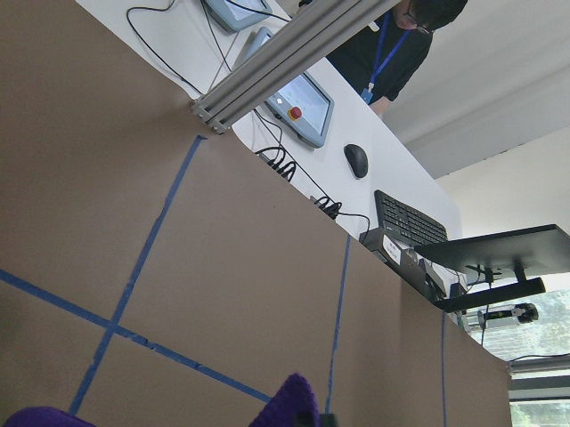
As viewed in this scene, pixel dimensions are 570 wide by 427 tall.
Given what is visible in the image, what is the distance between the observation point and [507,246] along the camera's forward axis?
0.973 meters

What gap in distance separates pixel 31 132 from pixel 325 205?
681 mm

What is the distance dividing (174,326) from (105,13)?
1.976ft

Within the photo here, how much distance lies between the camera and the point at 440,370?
101.5cm

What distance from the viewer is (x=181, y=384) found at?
0.535 m

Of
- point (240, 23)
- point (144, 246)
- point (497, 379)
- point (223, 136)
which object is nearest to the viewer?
point (144, 246)

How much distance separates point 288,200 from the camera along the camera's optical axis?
813 millimetres

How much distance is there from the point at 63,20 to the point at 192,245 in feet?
1.207

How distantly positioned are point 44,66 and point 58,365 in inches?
14.88

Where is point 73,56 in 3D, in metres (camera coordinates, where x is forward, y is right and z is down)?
(0.576, -0.296, -0.223)

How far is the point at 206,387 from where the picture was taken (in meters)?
0.558

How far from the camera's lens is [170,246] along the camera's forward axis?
59.0 cm

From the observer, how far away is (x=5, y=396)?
402 millimetres

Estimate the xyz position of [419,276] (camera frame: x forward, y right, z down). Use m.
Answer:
(1.177, 0.379, 0.171)

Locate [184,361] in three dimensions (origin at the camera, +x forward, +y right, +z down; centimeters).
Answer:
(54.8, -13.3, 19.3)

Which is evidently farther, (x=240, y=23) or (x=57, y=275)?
(x=240, y=23)

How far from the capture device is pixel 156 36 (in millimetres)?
849

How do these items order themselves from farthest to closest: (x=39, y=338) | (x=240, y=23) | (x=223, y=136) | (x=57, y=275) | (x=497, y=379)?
(x=497, y=379)
(x=240, y=23)
(x=223, y=136)
(x=57, y=275)
(x=39, y=338)

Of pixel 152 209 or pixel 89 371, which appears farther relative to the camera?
pixel 152 209

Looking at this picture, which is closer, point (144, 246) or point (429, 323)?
point (144, 246)

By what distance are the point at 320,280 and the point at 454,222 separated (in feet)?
3.587

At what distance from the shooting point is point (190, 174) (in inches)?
25.89

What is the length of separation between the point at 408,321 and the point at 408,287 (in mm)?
91
